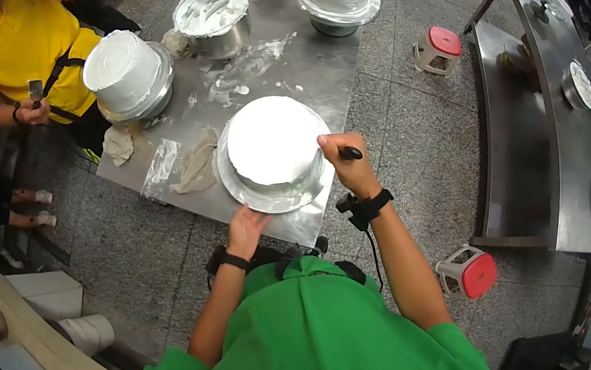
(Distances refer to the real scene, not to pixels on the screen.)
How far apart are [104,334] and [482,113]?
2788mm

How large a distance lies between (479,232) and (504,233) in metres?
0.234

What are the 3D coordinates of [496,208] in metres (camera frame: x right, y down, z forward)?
(1.185, 0.157, 1.284)

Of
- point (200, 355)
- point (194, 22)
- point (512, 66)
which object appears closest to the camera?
point (200, 355)

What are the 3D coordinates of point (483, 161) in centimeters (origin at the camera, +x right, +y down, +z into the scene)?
(121.0, -12.6, 144.3)

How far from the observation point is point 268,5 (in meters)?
0.869

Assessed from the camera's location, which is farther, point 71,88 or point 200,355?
point 71,88

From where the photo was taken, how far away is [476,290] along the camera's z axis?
120.8 centimetres

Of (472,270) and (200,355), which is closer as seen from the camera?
(200,355)

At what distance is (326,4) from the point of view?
69.2 cm

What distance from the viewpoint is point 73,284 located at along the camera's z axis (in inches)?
51.74

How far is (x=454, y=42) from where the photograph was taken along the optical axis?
1.368 m

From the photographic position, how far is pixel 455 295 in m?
1.324

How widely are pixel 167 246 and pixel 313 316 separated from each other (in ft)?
4.361

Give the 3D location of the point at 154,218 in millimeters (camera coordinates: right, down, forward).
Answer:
(-828, 209, 1456)

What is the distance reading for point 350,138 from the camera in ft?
1.333

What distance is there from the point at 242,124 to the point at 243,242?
254mm

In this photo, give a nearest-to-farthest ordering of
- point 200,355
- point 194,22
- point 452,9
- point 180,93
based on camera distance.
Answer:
point 200,355 < point 194,22 < point 180,93 < point 452,9

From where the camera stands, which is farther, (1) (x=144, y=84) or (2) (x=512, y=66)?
(2) (x=512, y=66)

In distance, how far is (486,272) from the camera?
117.9cm

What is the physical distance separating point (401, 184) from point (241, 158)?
1.193m

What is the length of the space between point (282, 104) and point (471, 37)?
75.49 inches

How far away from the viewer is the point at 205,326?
433mm
